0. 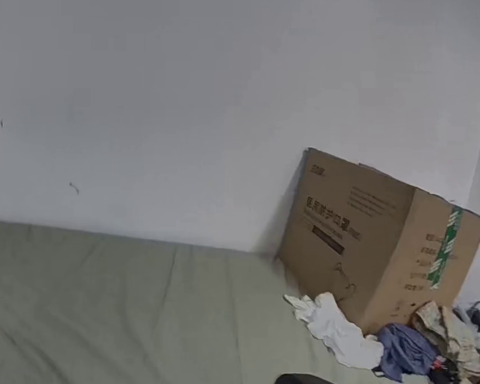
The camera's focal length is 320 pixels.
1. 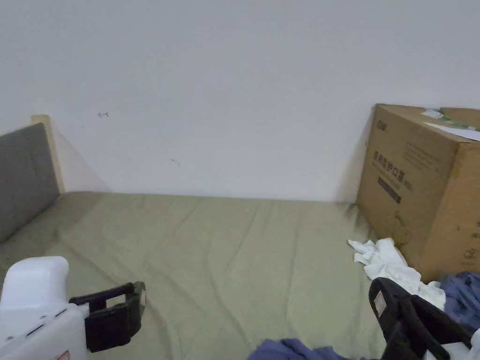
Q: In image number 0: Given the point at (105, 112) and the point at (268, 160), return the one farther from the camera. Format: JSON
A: {"estimate": "point at (268, 160)"}
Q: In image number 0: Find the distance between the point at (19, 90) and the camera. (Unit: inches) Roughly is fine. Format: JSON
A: {"estimate_in": 37}
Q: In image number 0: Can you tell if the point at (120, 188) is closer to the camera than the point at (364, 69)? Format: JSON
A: {"estimate": true}
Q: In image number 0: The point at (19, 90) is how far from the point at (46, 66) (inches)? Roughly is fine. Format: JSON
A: {"estimate_in": 5}
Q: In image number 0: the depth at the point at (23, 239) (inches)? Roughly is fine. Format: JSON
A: {"estimate_in": 36}
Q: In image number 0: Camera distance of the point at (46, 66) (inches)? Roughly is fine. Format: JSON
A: {"estimate_in": 37}
